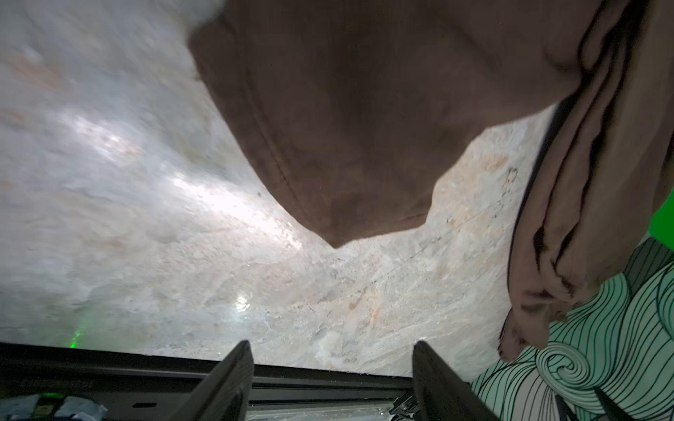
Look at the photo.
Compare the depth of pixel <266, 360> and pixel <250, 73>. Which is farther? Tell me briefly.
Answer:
Pixel <266, 360> sits farther back.
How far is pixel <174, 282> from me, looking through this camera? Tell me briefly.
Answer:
14.7 cm from the camera.
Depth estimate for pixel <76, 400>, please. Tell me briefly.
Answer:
Roughly 15.0 cm.
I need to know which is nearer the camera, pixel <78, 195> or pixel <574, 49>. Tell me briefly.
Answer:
Should be pixel <78, 195>.
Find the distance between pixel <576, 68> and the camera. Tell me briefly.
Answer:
Maybe 17.5 cm.
